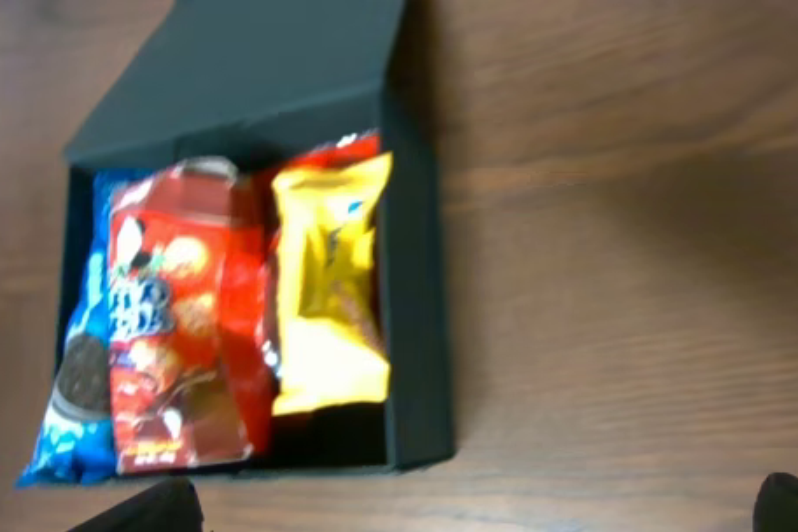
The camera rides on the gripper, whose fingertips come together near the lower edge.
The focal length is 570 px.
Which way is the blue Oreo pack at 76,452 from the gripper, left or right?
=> Left, judging by the image.
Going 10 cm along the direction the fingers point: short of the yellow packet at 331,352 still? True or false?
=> true
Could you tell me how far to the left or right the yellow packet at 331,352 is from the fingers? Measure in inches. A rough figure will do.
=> Estimate: 2 in to the left.
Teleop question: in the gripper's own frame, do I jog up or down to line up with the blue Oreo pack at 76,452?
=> You'd move down.
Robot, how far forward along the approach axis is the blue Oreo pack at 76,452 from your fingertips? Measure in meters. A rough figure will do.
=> Roughly 0.14 m ahead of the tips.
